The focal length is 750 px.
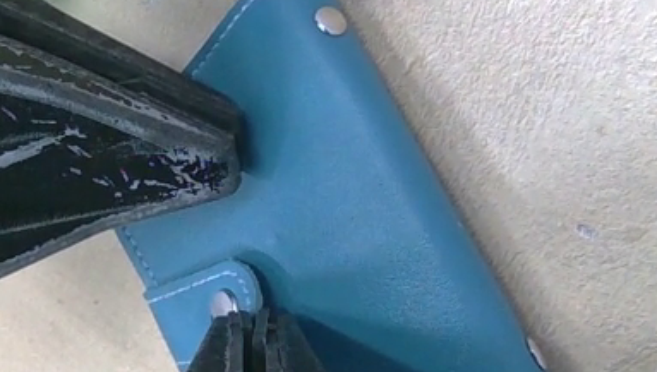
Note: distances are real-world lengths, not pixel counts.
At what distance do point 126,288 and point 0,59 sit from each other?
4.43 inches

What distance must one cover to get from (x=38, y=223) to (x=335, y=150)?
60mm

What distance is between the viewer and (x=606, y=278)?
13.5 centimetres

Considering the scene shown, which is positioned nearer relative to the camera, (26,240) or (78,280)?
(26,240)

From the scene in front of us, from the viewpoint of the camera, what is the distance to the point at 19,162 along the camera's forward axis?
13.1 cm

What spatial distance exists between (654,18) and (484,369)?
0.219ft

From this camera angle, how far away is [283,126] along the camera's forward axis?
0.153 meters

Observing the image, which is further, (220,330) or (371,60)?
(371,60)

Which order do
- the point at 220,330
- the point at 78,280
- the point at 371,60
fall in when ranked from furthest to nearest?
the point at 78,280
the point at 371,60
the point at 220,330

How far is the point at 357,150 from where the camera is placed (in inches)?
5.70

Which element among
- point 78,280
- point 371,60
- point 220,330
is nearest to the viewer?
point 220,330

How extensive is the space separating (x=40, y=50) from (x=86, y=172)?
0.025 m

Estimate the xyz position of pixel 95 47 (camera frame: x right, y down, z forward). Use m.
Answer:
(-0.043, -0.026, 0.134)

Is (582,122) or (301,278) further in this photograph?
(301,278)

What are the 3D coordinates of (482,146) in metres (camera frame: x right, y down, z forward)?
(0.029, -0.008, 0.144)

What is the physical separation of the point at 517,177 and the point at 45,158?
0.087m

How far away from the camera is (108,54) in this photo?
13.6cm

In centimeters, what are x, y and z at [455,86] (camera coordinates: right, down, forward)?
(2.4, -1.9, 14.5)

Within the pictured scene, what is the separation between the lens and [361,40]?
5.94 inches

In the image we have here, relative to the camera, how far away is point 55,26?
5.12 inches

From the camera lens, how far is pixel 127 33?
0.642 ft

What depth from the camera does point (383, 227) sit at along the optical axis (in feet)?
0.475

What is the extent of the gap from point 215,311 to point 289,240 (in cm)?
2.5
